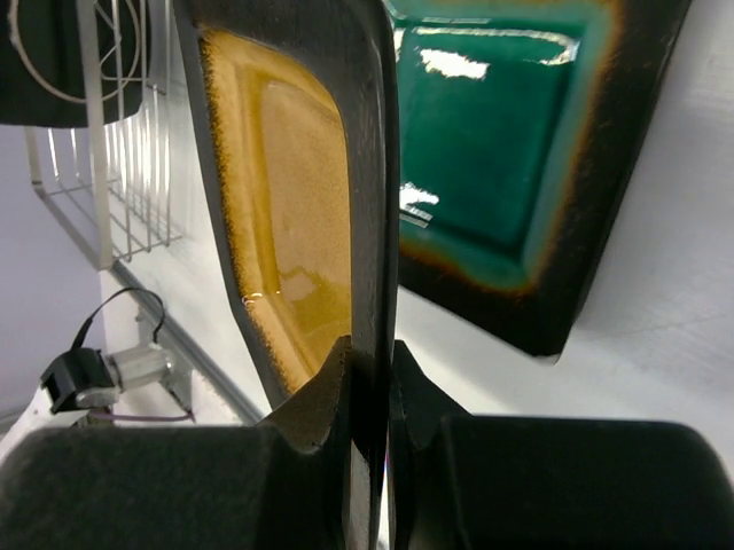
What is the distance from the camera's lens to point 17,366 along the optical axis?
2.861 feet

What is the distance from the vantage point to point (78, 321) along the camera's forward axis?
3.017 feet

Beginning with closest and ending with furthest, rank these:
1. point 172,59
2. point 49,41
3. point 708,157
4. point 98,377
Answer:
point 708,157
point 49,41
point 172,59
point 98,377

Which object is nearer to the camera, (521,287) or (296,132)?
(296,132)

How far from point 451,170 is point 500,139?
0.037m

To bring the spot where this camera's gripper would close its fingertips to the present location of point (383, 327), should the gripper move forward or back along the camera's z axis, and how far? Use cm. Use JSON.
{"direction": "back", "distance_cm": 4.1}

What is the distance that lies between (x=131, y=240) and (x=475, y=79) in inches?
27.37

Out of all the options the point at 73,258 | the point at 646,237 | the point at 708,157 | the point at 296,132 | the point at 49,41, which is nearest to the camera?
the point at 296,132

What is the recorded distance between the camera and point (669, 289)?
226 mm

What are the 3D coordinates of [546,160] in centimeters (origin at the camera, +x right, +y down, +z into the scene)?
(9.1, -6.1, 23.5)

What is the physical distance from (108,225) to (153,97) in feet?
0.624

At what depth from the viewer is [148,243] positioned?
2.210 ft

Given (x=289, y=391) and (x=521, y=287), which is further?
(x=521, y=287)

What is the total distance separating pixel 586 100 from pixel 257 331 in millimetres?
207

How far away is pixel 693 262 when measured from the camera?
0.216 meters

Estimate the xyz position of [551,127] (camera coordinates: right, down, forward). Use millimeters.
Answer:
(91, -77, 230)

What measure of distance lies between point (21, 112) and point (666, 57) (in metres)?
0.529

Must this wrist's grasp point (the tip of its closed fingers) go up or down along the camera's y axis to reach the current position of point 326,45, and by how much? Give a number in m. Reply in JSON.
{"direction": "up", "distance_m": 0.083}

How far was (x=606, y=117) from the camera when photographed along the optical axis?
207 mm

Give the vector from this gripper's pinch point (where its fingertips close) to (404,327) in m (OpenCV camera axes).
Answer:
(0.027, 0.016, 0.211)

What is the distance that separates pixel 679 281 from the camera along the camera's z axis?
222 mm

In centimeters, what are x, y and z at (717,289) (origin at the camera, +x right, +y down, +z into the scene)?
(16.4, 0.5, 21.2)

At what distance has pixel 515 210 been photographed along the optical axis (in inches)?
9.94

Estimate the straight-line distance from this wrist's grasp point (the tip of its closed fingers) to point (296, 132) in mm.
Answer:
94

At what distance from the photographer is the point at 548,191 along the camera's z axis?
0.236m

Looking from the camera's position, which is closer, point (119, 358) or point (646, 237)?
point (646, 237)

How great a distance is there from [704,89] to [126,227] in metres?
0.739
